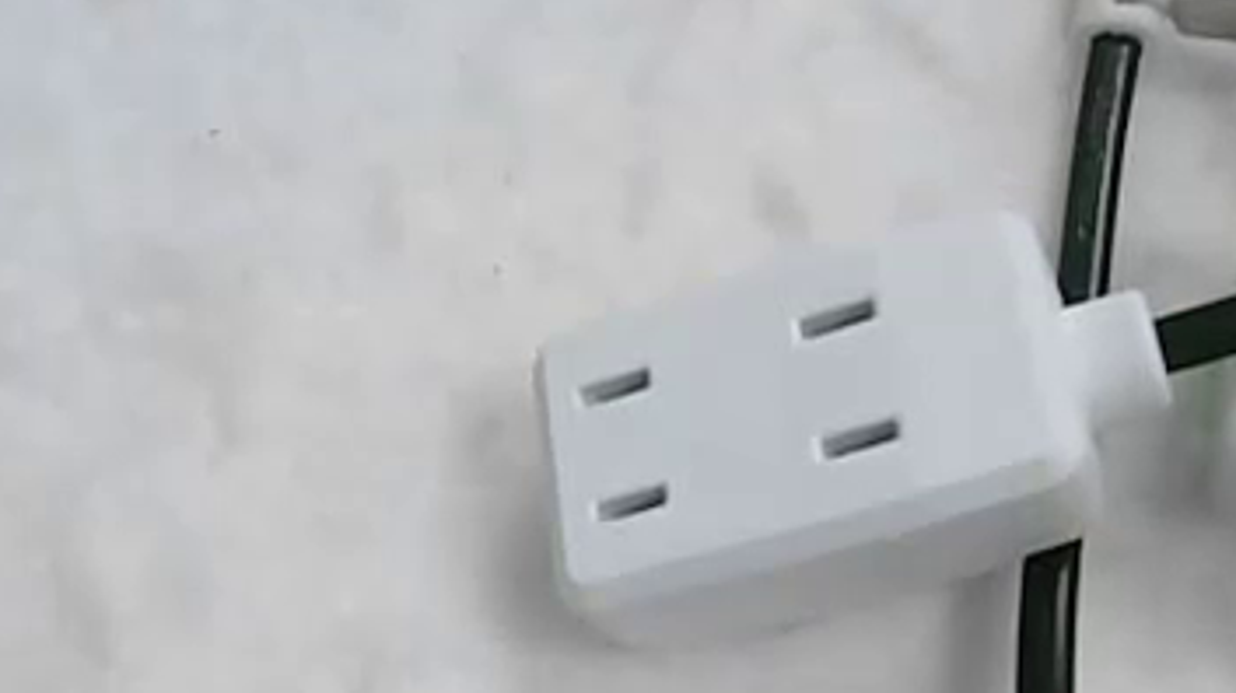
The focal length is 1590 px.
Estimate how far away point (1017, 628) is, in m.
0.14
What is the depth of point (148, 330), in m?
0.16
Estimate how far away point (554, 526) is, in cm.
14.2
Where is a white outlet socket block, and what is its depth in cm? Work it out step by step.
Location: (842, 428)
Edge pixels: (554, 498), (1158, 343)
Apparent size = sqrt((1158 - 554)**2 + (498 - 343)**2) = 624 px
True size ~ 5.2 cm
Depth = focal length * true size / apparent size = 1590 * 5.2 / 624 = 13.2 cm
